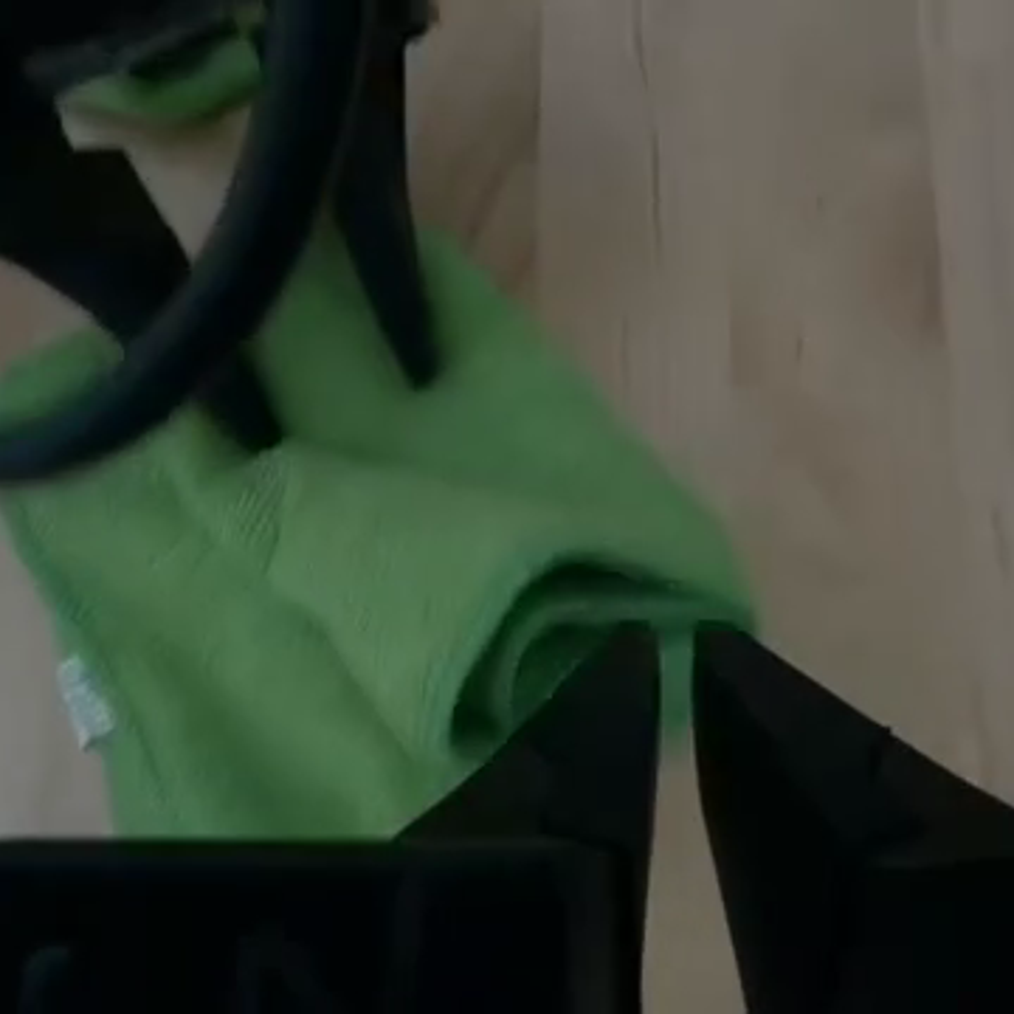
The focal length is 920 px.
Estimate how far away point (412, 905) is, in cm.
3.4
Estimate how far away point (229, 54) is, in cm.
24.2
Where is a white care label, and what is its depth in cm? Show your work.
Pixel: (94, 716)
Endpoints: (71, 656), (99, 739)
Size in the image = √((99 - 71)² + (739 - 656)²) = 88 px
Actual size ≈ 2.1 cm
Distance from the camera = focal length · actual size / size in the image = 920 · 2.1 / 88 = 22.0 cm
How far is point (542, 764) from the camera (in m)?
0.07
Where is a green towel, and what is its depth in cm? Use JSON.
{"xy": [330, 601], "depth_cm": 17.8}
